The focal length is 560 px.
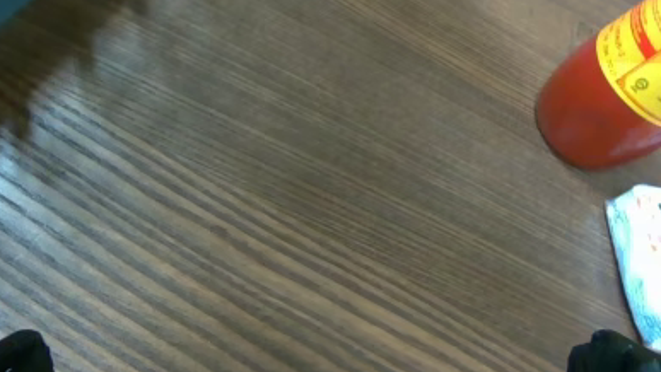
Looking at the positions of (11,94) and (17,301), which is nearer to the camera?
(17,301)

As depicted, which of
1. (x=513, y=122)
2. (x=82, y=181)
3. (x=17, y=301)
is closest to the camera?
(x=17, y=301)

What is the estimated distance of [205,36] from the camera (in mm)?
242

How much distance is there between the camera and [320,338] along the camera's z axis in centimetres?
20.2

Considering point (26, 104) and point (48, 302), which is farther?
point (26, 104)

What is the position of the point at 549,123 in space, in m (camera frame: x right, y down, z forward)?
(0.110, -0.032, 0.281)

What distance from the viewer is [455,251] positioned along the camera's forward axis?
23.8cm

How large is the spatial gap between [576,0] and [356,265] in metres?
0.252

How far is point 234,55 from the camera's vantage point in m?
0.243

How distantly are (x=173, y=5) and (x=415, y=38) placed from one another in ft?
0.404

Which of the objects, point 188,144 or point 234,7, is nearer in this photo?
point 188,144

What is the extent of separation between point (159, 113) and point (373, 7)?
5.14 inches

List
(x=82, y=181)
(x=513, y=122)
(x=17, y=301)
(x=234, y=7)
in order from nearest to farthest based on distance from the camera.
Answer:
(x=17, y=301), (x=82, y=181), (x=234, y=7), (x=513, y=122)

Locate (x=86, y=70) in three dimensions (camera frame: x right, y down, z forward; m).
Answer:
(-0.097, -0.046, 0.216)

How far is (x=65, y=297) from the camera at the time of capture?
17.9 cm

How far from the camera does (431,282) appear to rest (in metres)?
0.228

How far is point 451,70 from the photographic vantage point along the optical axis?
0.941 ft

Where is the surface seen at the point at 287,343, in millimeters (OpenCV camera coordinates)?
(-15, 55, 197)

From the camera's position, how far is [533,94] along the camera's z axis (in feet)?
0.987

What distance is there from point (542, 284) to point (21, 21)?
0.244 meters

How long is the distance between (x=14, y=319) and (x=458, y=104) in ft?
0.689

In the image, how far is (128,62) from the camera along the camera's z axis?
0.224 metres

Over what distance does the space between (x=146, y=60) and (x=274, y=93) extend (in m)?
0.055
